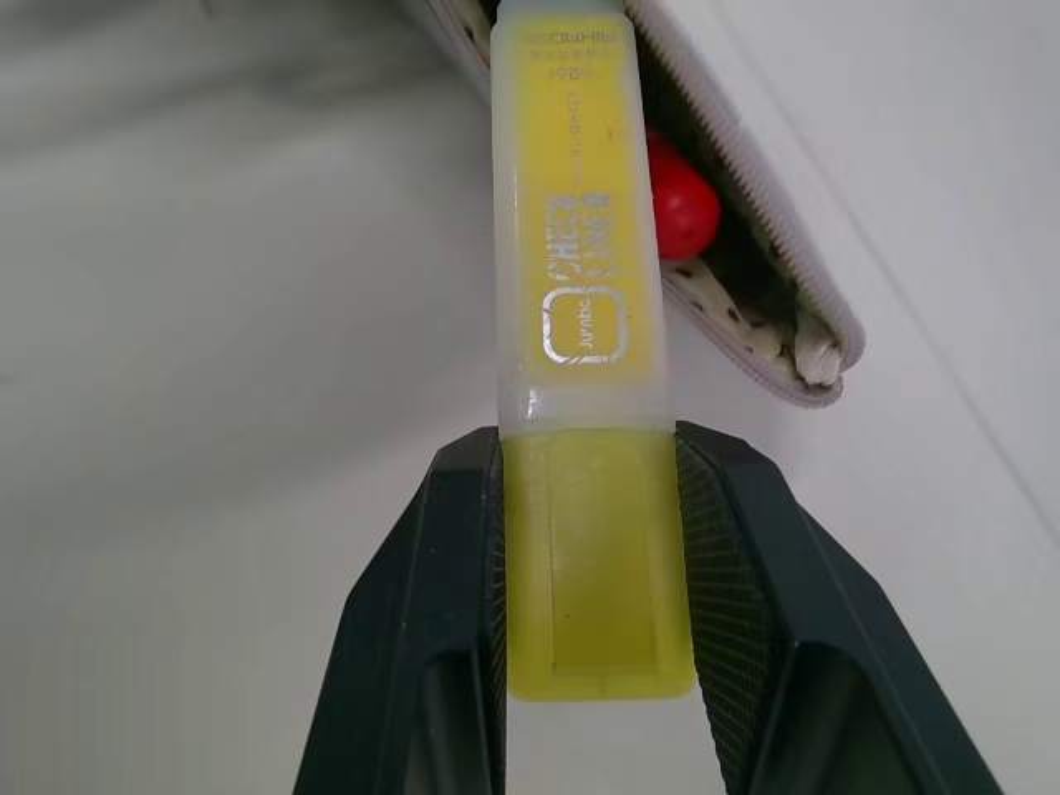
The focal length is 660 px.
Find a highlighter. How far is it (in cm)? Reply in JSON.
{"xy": [593, 570], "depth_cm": 8.3}
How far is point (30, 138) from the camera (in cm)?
15.6
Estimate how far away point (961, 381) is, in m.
0.277
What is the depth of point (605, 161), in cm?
10.2
